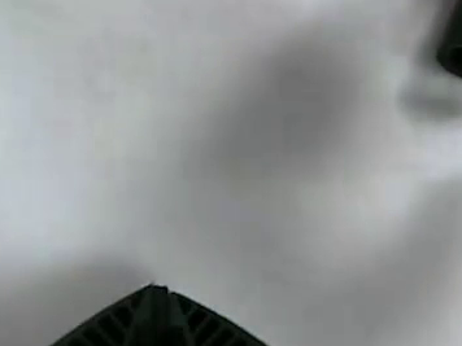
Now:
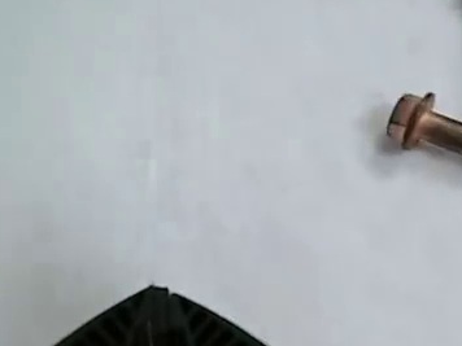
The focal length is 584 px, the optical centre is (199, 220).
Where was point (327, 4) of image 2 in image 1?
out of view
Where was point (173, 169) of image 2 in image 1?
out of view
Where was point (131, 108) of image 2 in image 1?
out of view
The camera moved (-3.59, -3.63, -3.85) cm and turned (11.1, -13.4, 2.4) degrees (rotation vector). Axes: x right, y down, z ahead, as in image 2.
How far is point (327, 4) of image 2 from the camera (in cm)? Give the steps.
Same point in image 1: out of view, so can't triangulate
Estimated depth ≈ 24.3 cm
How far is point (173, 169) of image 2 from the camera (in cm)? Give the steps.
Same point in image 1: out of view, so can't triangulate
Estimated depth ≈ 24.1 cm
